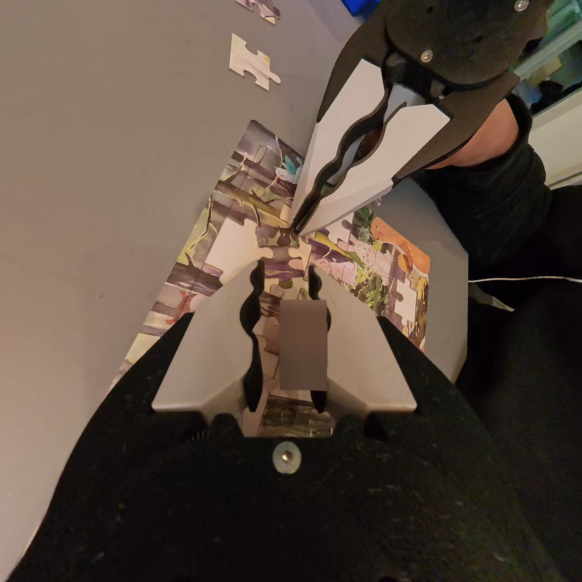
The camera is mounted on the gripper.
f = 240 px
The partly built jigsaw puzzle near (371, 261) appears at a camera distance of 21.3 cm.
The grey table near (94, 157) appears at a camera distance of 12.2 cm.
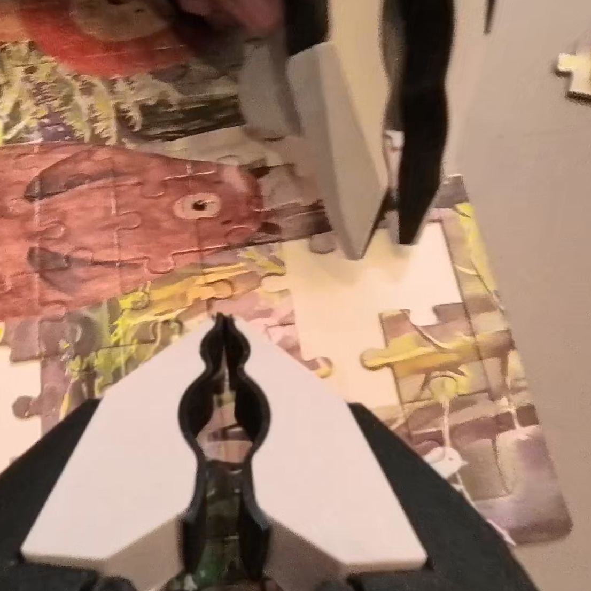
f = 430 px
The partly assembled jigsaw puzzle near (91, 227) appears at a camera distance of 16.5 cm.
The point at (137, 100) appears at a camera distance of 19.2 cm.
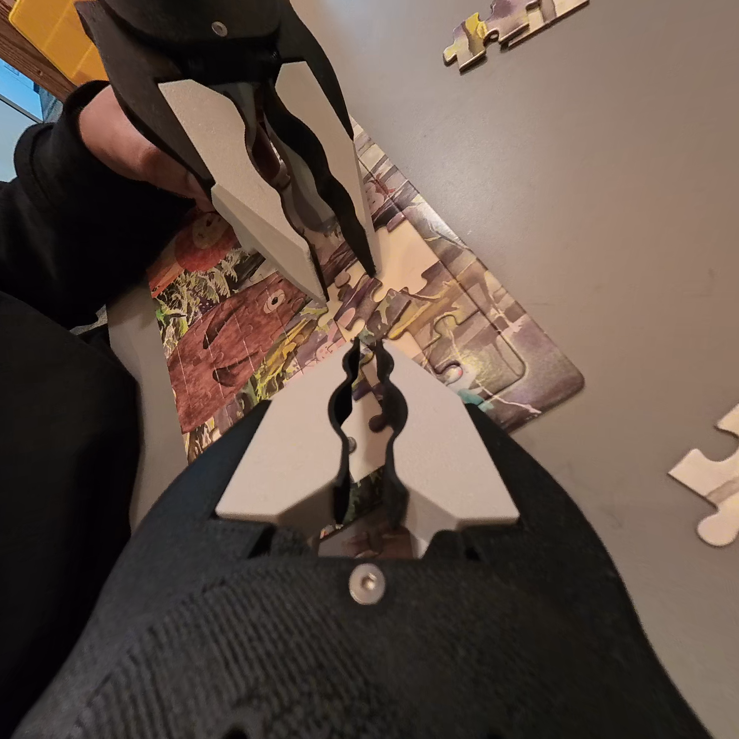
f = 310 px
The point at (294, 2) appears at a camera distance of 26.0 cm.
The joined strip near (512, 28) appears at a camera distance of 15.5 cm.
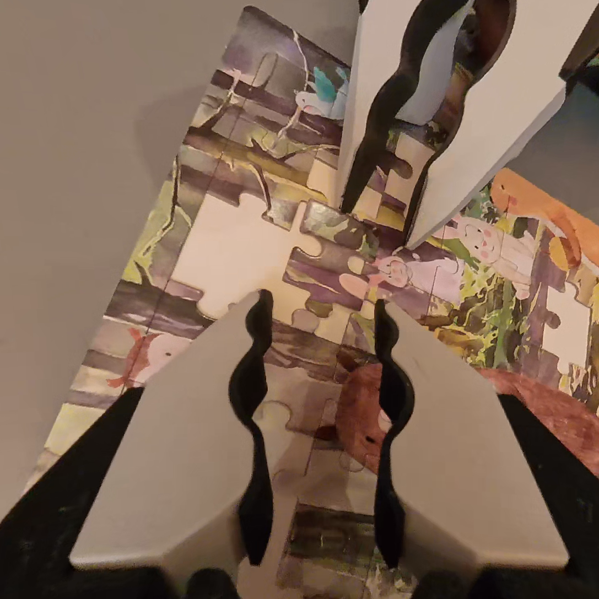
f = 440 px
The grey table near (3, 103) appears at a camera distance of 14.8 cm.
The point at (572, 332) appears at a camera distance of 20.5 cm.
